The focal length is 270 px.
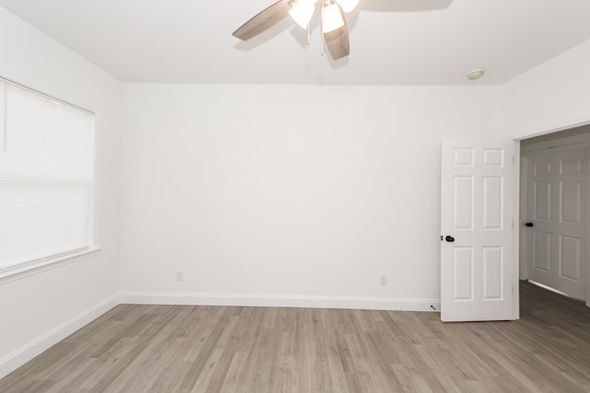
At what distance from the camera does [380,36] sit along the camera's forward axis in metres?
2.31

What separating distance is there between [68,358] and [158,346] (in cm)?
68

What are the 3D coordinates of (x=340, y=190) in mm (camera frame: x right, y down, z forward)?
(567, -80, 3377)

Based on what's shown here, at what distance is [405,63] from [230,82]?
200cm

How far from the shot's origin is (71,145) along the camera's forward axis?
269 cm

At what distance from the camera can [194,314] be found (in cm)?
312

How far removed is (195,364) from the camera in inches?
87.0

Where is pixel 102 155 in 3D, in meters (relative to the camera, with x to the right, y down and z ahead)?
(-2.19, -0.47, 3.10)

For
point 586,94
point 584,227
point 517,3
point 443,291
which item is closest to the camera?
point 517,3

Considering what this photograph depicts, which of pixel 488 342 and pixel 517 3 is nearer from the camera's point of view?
pixel 517 3

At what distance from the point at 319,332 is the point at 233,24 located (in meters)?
2.91

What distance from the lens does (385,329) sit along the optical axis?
9.27 ft

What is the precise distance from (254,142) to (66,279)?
239 centimetres

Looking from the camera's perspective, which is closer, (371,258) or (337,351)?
(337,351)

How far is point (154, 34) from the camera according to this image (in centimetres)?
234

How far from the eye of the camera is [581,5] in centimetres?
190

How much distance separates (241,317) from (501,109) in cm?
396

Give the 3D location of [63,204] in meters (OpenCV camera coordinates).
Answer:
(-2.24, 0.08, 2.62)

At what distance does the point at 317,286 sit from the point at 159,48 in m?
3.08

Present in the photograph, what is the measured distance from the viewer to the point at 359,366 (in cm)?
221

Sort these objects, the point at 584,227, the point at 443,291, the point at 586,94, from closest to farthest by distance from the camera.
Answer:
the point at 586,94
the point at 443,291
the point at 584,227

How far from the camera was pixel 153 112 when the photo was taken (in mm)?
3406

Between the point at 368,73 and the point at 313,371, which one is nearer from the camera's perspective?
the point at 313,371
